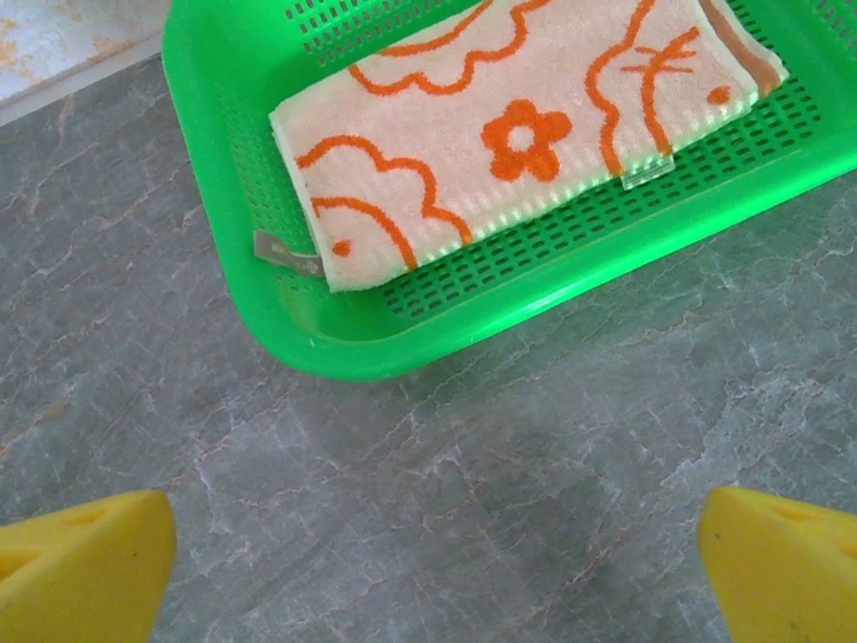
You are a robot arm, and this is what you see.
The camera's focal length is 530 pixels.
Which one's closer to the fingers, the green basket @ (228, 161) or the pale tag @ (647, 170)? Answer in a sentence. -> Checking the green basket @ (228, 161) against the pale tag @ (647, 170), the one nearer my gripper is the green basket.
What lateral offset do the fingertips have to make up to be aligned with the small grey tag @ (276, 251) (cm)? Answer in a sentence. -> Measured left/right from the fingertips, the small grey tag @ (276, 251) sits 7.6 cm left.
How much should the hand move in the plane perpendicular to the gripper's axis to point right at the folded towel @ (509, 134) (cm)? Answer in a sentence. -> The end effector points straight at the folded towel @ (509, 134) after shifting 4.2 cm right and 3.6 cm up.
How much more must the gripper move forward for its fingers to be level with the small grey tag @ (276, 251) (cm)? Answer in a sentence. -> To be level with the small grey tag @ (276, 251), the gripper must still advance 17.0 cm.
In this picture, how far from the camera is the folded towel @ (509, 134) (cm)? Answer in a sentence. -> From the lens, the folded towel @ (509, 134) is about 29.3 cm away.
